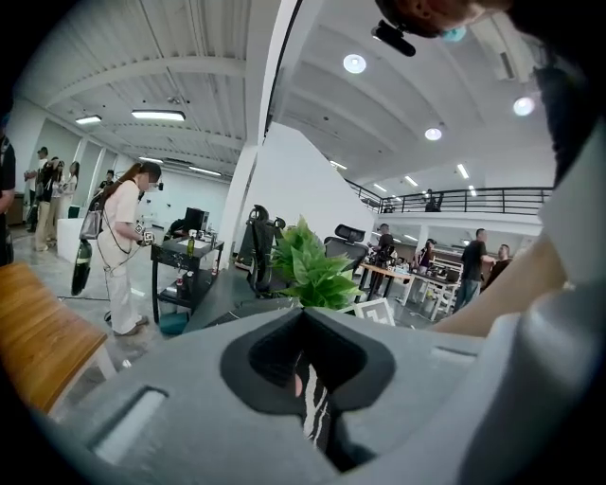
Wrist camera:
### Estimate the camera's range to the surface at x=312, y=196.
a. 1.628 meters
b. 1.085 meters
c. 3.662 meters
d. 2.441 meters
c.

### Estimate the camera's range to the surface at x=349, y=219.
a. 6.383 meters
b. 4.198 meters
b.

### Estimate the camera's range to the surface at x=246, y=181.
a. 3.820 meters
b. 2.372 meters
b.

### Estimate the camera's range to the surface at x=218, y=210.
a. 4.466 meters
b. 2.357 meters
a.

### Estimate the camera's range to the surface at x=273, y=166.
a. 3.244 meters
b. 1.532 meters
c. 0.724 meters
a.

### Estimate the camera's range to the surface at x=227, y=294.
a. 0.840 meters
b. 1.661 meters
b.

